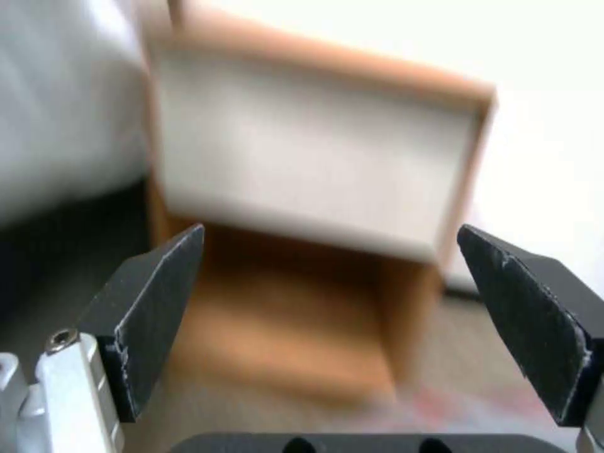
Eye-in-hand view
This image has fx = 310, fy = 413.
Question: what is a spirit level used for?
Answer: it's used to check whether a surface is perfectly horizontal or vertical.

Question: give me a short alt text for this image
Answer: a robot gripper with dark fingers in front of an out-of-focus brown unit with a pale panel.

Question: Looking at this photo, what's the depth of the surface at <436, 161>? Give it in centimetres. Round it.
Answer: Looks like 35 centimeters.

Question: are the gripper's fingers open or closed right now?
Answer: open, nothing between them

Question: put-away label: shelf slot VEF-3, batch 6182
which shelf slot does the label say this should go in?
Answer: it should go in shelf slot VEF-3.

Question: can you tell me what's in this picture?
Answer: it's a blurry view past two dark gripper fingers of a brown wooden-looking box or cabinet with a whitish panel across its upper part.

